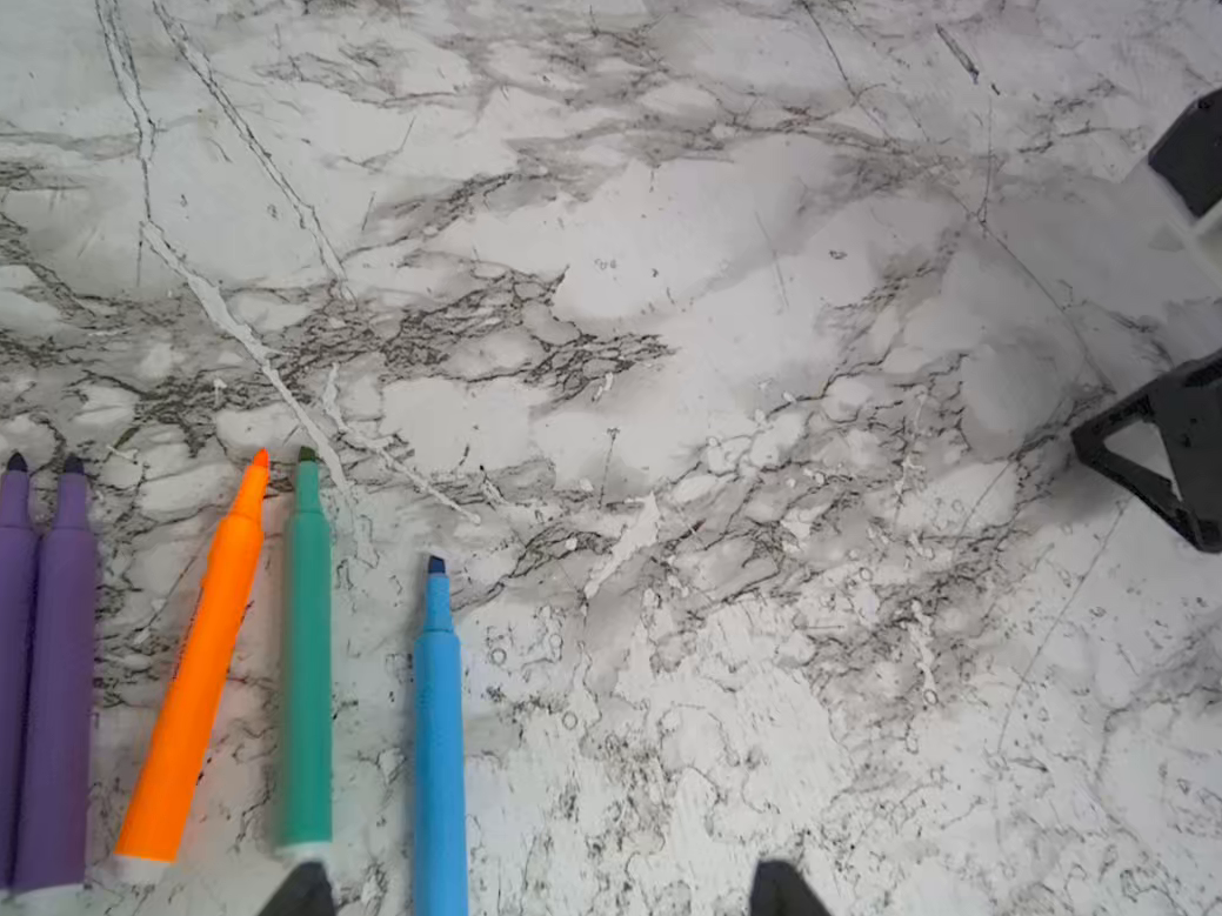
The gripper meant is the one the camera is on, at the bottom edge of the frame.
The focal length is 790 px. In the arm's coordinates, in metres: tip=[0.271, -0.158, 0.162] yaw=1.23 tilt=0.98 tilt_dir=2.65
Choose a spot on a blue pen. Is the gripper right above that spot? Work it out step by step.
Blue pen: pixel (441, 811)
Where the gripper would land: (420, 903)
Gap right in the image ≈ 0.004 m
Gap up in the image ≈ 0.022 m
Image right, in the arm's axes = (cos(yaw), sin(yaw)) = (cos(1.23), sin(1.23)) = (0.334, 0.942)
Image up, in the arm's axes = (-sin(yaw), cos(yaw)) = (-0.942, 0.334)
Move = gap right · image right + gap up · image up = 0.004 · (0.334, 0.942) + 0.022 · (-0.942, 0.334) = (-0.019, 0.011) m
Target = tip + move = (0.271, -0.158) + (-0.019, 0.011) = (0.252, -0.147) m
Length of the move = √((-0.019)² + 0.011²) = 0.022 m
Lined up (within 0.02 m)? 0.022 ≥ 0.02, so no
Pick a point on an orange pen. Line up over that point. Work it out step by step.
Orange pen: pixel (191, 704)
Where the gripper would land: (420, 903)
Gap right in the image ≈ -0.070 m
Gap up in the image ≈ 0.046 m
Image right, in the arm's axes = (cos(yaw), sin(yaw)) = (cos(1.23), sin(1.23)) = (0.334, 0.942)
Image up, in the arm's axes = (-sin(yaw), cos(yaw)) = (-0.942, 0.334)
Move = gap right · image right + gap up · image up = -0.070 · (0.334, 0.942) + 0.046 · (-0.942, 0.334) = (-0.067, -0.051) m
Target = tip + move = (0.271, -0.158) + (-0.067, -0.051) = (0.204, -0.209) m
Length of the move = √((-0.067)² + (-0.051)²) = 0.084 m
Lined up already (within 0.02 m)? 0.084 ≥ 0.02, so no
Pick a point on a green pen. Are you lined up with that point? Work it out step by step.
Green pen: pixel (308, 723)
Where the gripper would land: (420, 903)
Gap right in the image ≈ -0.037 m
Gap up in the image ≈ 0.043 m
Image right, in the arm's axes = (cos(yaw), sin(yaw)) = (cos(1.23), sin(1.23)) = (0.334, 0.942)
Image up, in the arm's axes = (-sin(yaw), cos(yaw)) = (-0.942, 0.334)
Move = gap right · image right + gap up · image up = -0.037 · (0.334, 0.942) + 0.043 · (-0.942, 0.334) = (-0.053, -0.020) m
Target = tip + move = (0.271, -0.158) + (-0.053, -0.020) = (0.218, -0.178) m
Length of the move = √((-0.053)² + (-0.020)²) = 0.057 m
Lined up (within 0.02 m)? 0.057 ≥ 0.02, so no
